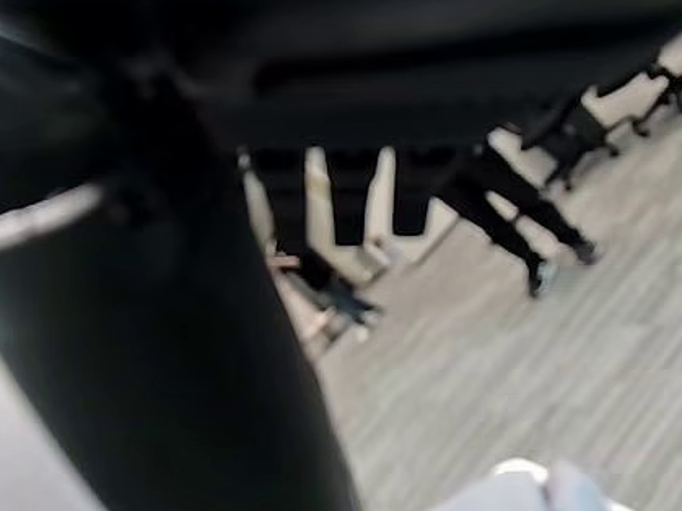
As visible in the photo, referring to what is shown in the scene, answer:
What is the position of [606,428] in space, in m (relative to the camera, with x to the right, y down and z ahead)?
(0.698, 0.457, 1.288)

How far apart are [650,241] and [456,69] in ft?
6.903

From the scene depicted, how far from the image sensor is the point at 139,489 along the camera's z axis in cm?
8.3

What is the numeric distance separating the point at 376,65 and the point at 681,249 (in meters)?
1.916

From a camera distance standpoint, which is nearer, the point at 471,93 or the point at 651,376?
the point at 471,93

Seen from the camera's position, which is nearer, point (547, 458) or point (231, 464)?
point (231, 464)

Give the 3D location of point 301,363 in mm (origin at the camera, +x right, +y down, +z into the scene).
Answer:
(-7, 20, 89)

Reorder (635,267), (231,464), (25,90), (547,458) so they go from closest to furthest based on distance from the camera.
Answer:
(25,90) < (231,464) < (547,458) < (635,267)

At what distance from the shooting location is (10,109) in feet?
0.204

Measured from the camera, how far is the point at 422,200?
11.1 centimetres

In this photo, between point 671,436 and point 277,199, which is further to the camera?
point 671,436

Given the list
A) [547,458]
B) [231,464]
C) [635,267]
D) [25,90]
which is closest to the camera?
[25,90]

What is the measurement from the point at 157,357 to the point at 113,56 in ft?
0.137

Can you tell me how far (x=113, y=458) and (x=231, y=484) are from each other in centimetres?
2.0

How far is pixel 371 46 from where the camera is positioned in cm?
5.9

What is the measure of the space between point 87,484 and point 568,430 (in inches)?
62.15

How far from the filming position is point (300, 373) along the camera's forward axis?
0.089 metres

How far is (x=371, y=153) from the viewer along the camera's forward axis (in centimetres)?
9.0

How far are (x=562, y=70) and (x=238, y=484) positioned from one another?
0.269ft

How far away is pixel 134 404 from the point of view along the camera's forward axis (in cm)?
7.6

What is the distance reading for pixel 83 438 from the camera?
78mm

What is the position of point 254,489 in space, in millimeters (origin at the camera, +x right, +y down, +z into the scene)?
(-16, 42, 88)

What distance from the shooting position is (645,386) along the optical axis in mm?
1276
